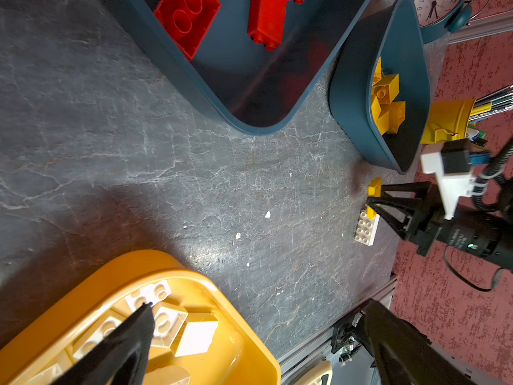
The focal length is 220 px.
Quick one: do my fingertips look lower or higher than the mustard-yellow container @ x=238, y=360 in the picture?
higher
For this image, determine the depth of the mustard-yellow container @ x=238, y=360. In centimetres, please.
27.9
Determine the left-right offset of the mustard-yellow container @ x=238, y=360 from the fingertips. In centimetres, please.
left: 2.7
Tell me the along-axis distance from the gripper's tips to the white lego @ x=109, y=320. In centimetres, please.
4.8
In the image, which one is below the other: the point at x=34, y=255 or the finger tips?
the finger tips
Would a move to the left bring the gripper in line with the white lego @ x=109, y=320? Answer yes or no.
yes
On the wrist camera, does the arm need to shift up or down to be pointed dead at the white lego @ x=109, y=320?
down
